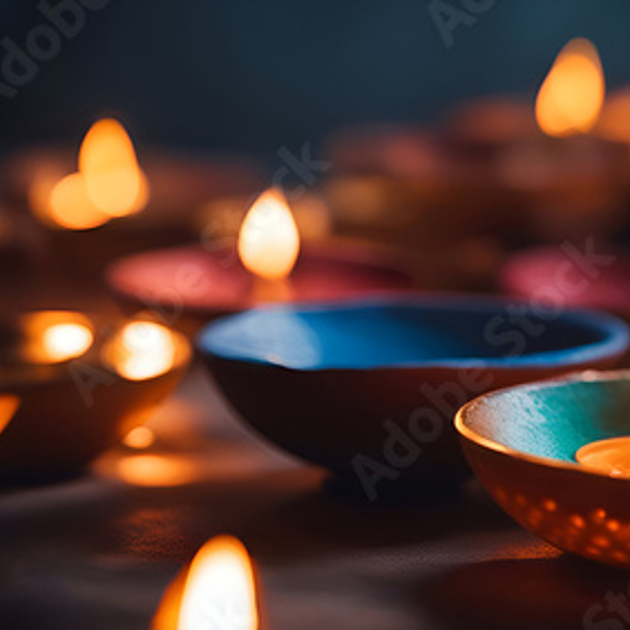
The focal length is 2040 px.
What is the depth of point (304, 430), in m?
0.429
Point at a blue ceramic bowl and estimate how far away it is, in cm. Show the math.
Location: (392, 376)
Edge pixels: (226, 394), (624, 349)
Apparent span = √((624 - 226)² + (394 - 349)²) = 401 px
Physical span ≈ 8.5 cm
Distance = focal length · physical span / apparent span = 2040 · 8.5 / 401 = 43.2 cm
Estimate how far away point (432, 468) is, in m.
0.431
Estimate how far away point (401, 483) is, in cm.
43.7
